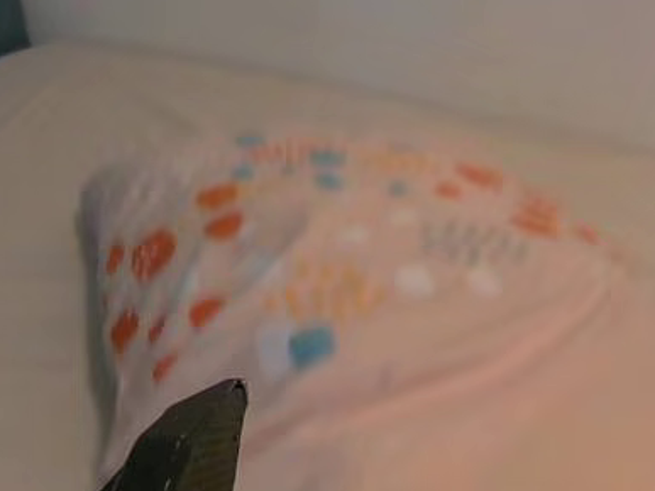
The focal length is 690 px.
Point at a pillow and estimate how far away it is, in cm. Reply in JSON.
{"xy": [357, 276], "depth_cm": 35.4}
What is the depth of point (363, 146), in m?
0.530
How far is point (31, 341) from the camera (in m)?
0.495
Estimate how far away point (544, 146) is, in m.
0.928
